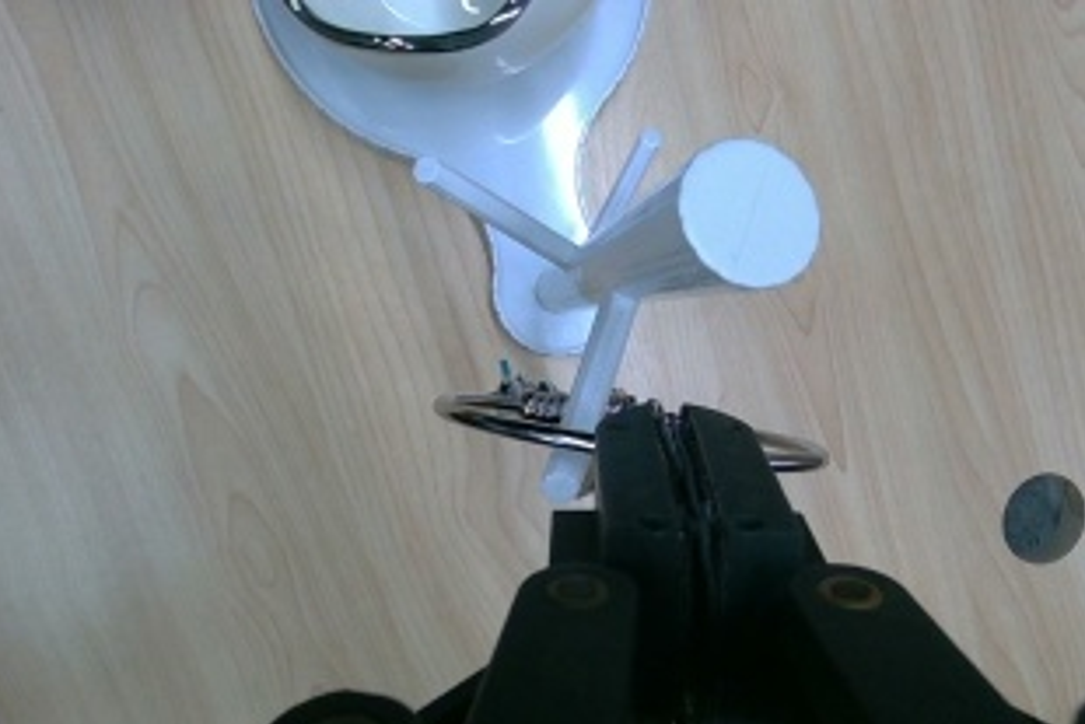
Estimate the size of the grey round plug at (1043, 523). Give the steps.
Physical size ≈ 4.8 cm
Edges: (1043, 473), (1043, 561)
Apparent size = 561 − 473 = 88 px
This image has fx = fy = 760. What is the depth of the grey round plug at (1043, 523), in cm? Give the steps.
Distance = focal length × physical size ÷ apparent size = 760 × 4.8 ÷ 88 = 41.5 cm
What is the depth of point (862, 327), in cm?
37.5
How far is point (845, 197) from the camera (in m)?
0.365
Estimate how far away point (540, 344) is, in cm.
34.1
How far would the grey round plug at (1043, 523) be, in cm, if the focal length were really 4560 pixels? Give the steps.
Distance = focal length × physical size ÷ apparent size = 4560 × 4.8 ÷ 88 = 248.7 cm
